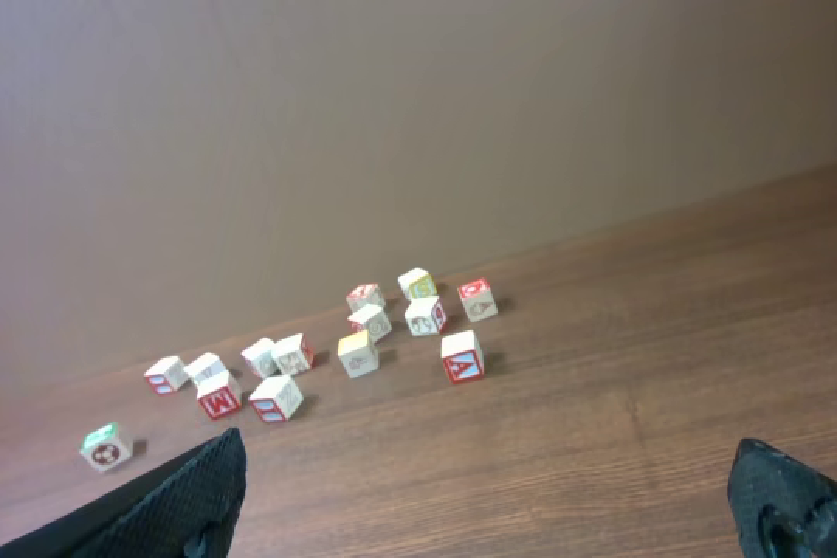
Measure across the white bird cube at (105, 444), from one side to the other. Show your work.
True size ≈ 3.7 cm
Edges: (97, 431), (117, 464)
Apparent size = √((117 − 97)² + (464 − 431)²) = 39 px
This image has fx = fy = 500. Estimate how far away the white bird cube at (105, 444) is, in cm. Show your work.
Distance from the camera = focal length × true size ÷ apparent size = 500 × 3.7 ÷ 39 = 47.4 cm
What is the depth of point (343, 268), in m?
0.640
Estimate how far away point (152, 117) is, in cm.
55.2
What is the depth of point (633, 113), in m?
0.563
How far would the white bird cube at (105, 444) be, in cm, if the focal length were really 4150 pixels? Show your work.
Distance from the camera = focal length × true size ÷ apparent size = 4150 × 3.7 ÷ 39 = 393.7 cm
